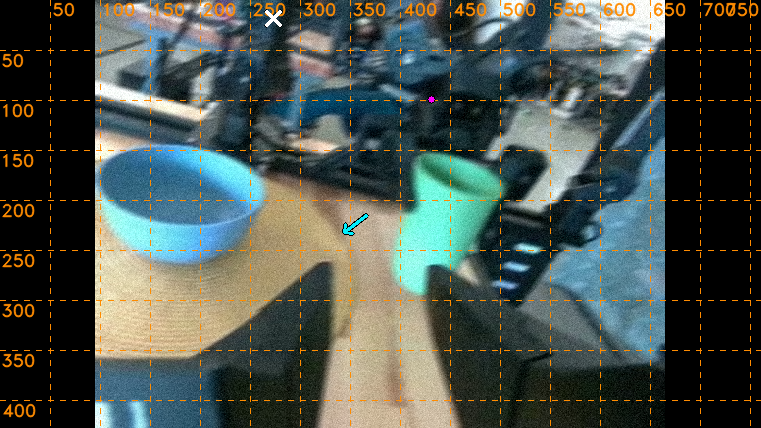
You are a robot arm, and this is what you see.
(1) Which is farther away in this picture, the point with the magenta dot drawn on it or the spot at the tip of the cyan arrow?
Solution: The spot at the tip of the cyan arrow lies farther out.
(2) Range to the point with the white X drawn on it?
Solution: It's roughly 19 in from the lens.
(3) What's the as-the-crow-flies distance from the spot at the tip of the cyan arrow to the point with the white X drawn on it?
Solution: Somewhere around 11 in.
